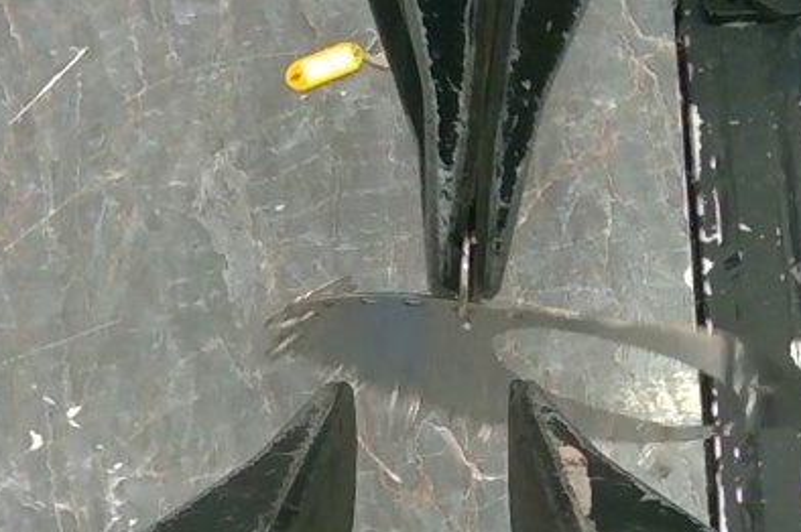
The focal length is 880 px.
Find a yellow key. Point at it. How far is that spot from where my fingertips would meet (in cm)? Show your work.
Where the fingertips would meet: at (427, 401), depth ~ 14.9 cm
Yellow key: at (326, 68), depth ~ 52.4 cm
Forward = object depth - fingertip depth = 52.4 - 14.9 = 37.5 cm
Right of the fingertips ~ -6.5 cm
Down from the fingertips ~ -15.2 cm
Distance = sqrt(forward**2 + right**2 + down**2) = sqrt(37.5**2 + (-6.5)**2 + (-15.2)**2) = 41.0 cm
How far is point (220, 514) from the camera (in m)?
0.091
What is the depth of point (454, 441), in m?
0.438
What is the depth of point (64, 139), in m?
0.541
